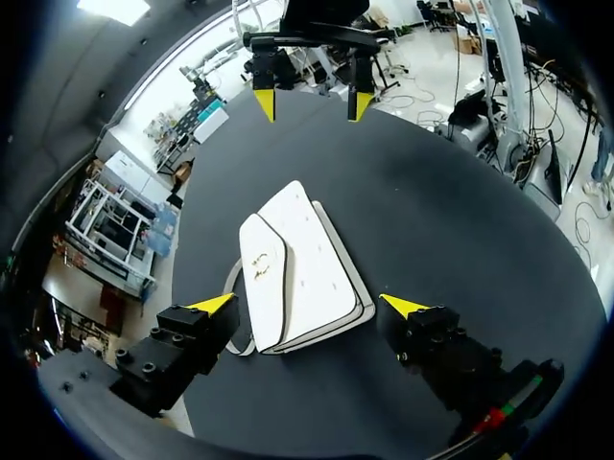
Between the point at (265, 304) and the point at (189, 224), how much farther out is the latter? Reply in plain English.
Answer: 38.6cm, approximately.
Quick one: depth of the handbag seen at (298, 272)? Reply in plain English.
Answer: 21.4cm, roughly.
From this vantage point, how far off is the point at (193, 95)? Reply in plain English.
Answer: It's 384.0cm away.
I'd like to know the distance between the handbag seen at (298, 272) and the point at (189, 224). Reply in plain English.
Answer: roughly 55.5cm
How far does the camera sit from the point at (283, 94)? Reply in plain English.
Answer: The point at (283, 94) sits about 85.7cm away.
